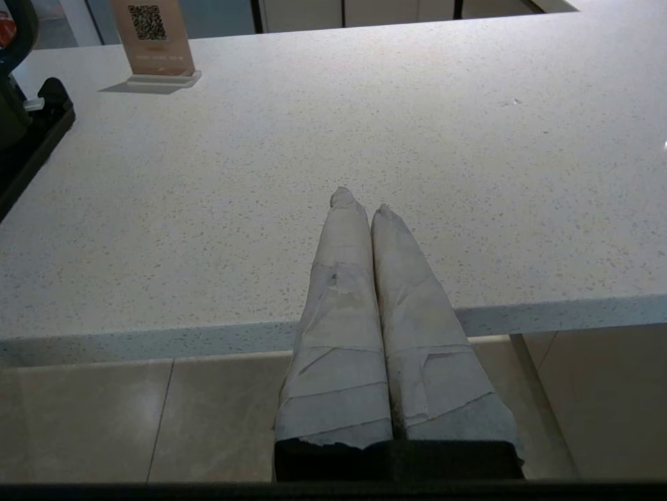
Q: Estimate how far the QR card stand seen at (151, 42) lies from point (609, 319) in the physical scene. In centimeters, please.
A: 61.2 cm
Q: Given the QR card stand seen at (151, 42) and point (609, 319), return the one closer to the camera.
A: Point (609, 319)
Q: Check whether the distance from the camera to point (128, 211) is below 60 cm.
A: Yes
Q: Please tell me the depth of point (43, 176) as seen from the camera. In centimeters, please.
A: 46.8 cm
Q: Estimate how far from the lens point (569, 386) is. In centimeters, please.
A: 101.2 cm
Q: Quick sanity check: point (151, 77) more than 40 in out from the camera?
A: No
